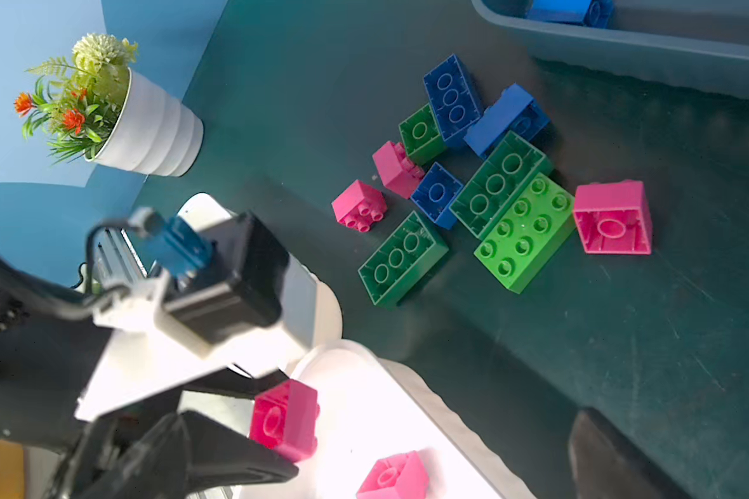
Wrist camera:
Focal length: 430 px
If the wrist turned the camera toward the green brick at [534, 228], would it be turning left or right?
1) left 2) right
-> 2) right
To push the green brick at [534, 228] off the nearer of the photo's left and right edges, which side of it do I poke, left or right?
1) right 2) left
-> 2) left
